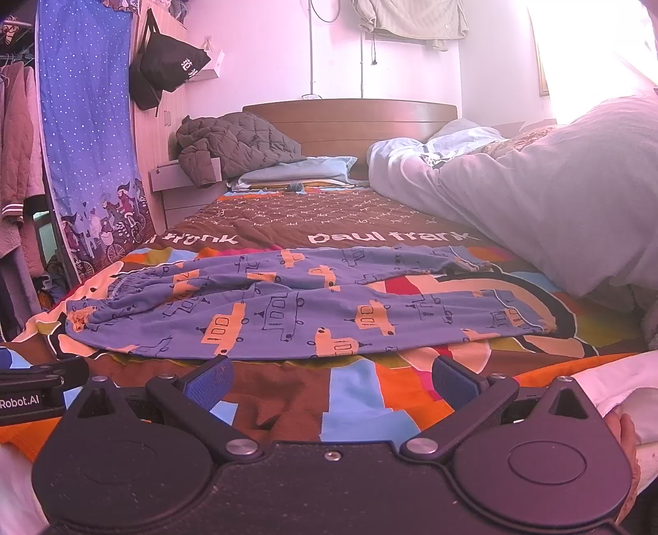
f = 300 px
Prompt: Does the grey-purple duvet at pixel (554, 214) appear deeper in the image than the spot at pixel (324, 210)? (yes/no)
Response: No.

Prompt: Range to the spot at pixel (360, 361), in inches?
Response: From where the picture was taken, the spot at pixel (360, 361) is about 11 in away.

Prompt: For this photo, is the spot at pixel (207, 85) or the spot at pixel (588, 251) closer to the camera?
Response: Between the spot at pixel (207, 85) and the spot at pixel (588, 251), the one more in the foreground is the spot at pixel (588, 251).

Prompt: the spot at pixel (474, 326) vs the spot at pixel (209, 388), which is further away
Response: Looking at the spot at pixel (474, 326) and the spot at pixel (209, 388), the one further back is the spot at pixel (474, 326).

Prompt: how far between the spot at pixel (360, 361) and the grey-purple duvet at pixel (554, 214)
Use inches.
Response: Measured point to point, the spot at pixel (360, 361) and the grey-purple duvet at pixel (554, 214) are 15 in apart.

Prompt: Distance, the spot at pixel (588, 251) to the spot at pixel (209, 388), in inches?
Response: As the crow flies, the spot at pixel (588, 251) to the spot at pixel (209, 388) is 19 in.

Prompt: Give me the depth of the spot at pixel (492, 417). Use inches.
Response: The spot at pixel (492, 417) has a depth from the camera of 3 in.

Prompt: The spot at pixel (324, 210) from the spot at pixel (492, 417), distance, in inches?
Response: distance from the spot at pixel (324, 210) to the spot at pixel (492, 417) is roughly 40 in

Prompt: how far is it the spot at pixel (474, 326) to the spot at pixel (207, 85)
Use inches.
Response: The real-world distance between the spot at pixel (474, 326) and the spot at pixel (207, 85) is approximately 89 in.

